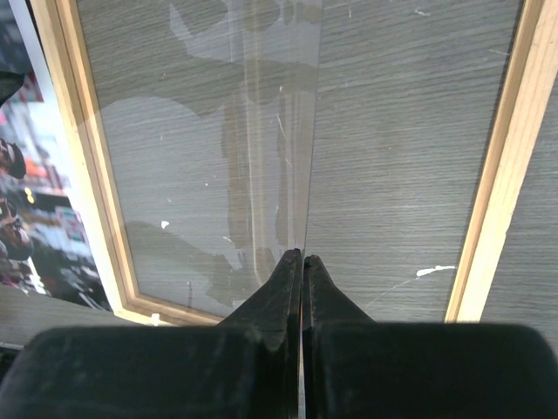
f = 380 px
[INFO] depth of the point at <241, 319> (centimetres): 8.2
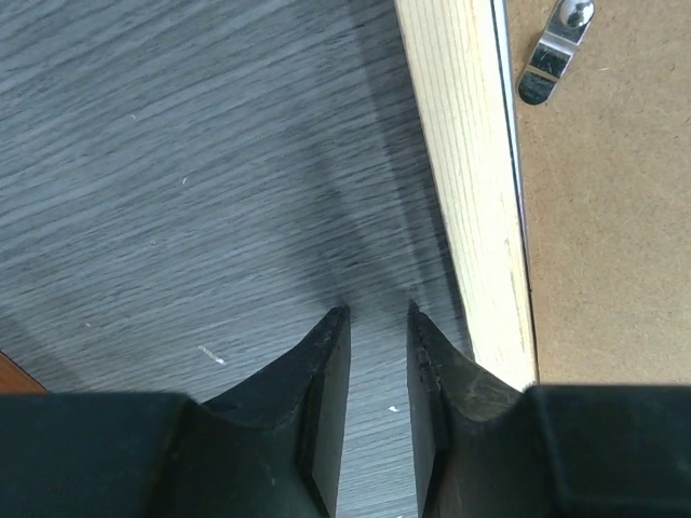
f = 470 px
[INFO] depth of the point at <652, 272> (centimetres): 13.6
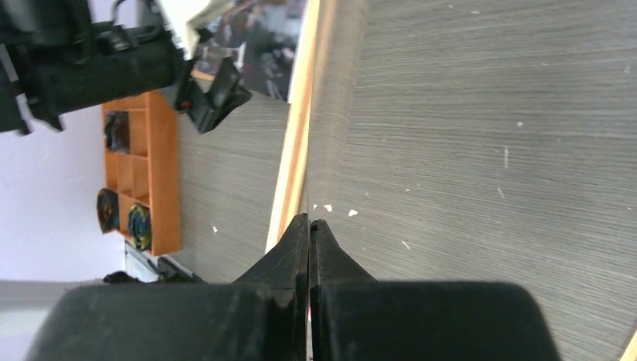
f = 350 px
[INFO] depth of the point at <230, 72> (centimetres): 31.0
